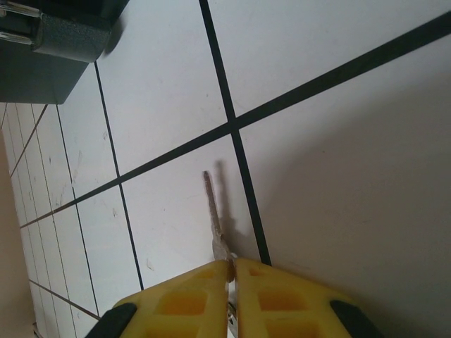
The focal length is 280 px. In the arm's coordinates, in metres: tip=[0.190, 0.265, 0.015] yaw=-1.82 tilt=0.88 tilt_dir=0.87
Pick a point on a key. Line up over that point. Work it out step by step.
Key: pixel (213, 211)
Going straight down, the gripper lands at: (243, 268)
Error right in the image ≈ -0.013 m
Error up in the image ≈ 0.019 m
Image right, in the arm's axes = (cos(yaw), sin(yaw)) = (cos(-1.82), sin(-1.82)) = (-0.247, -0.969)
Image up, in the arm's axes = (-sin(yaw), cos(yaw)) = (0.969, -0.247)
Move = error right × image right + error up × image up = -0.013 × (-0.247, -0.969) + 0.019 × (0.969, -0.247) = (0.022, 0.008) m
New position = tip + move = (0.190, 0.265) + (0.022, 0.008) = (0.212, 0.273) m
Distance to move = √(0.022² + 0.008²) = 0.023 m
Already lined up (within 0.02 m)? 0.023 ≥ 0.02, so no
